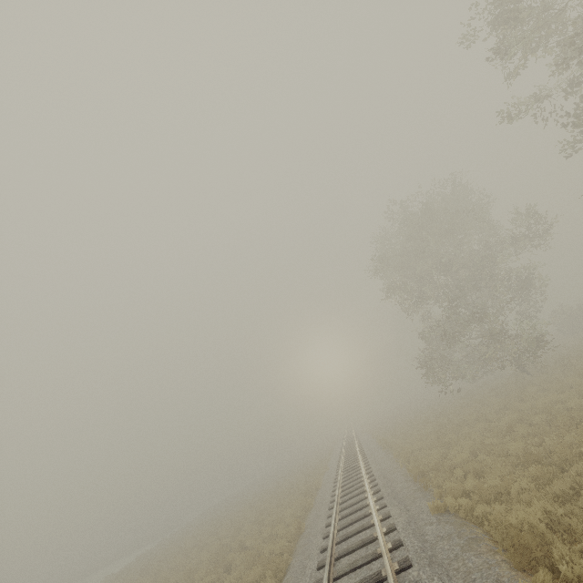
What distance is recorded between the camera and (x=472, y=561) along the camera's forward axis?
5715mm

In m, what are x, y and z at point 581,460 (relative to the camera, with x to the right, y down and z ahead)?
(7.62, 4.44, 7.65)

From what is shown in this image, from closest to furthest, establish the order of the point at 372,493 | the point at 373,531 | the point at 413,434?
the point at 373,531
the point at 372,493
the point at 413,434

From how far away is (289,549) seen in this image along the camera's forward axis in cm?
1167

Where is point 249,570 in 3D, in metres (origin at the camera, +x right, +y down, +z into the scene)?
(-1.70, 11.21, 11.70)

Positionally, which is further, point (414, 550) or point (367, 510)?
point (367, 510)

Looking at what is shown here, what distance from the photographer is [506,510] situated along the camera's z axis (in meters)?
7.12

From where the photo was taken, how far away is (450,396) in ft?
110

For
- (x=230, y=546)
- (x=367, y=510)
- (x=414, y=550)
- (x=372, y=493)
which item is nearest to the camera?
(x=414, y=550)

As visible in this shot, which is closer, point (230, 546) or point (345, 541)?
point (345, 541)

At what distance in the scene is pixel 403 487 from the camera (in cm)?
1170

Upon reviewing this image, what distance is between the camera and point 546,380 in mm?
16797

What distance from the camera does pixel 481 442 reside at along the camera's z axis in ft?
41.9

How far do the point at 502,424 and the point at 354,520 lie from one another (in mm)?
8694

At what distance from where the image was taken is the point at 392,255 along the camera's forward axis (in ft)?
90.2

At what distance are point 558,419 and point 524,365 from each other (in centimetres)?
1173

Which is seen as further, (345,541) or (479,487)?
(345,541)

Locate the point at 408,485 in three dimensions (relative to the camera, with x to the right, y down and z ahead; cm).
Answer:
(470, 777, 1170)

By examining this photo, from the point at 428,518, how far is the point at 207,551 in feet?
52.1

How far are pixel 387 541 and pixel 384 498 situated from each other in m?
3.60

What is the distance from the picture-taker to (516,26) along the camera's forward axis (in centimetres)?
1046
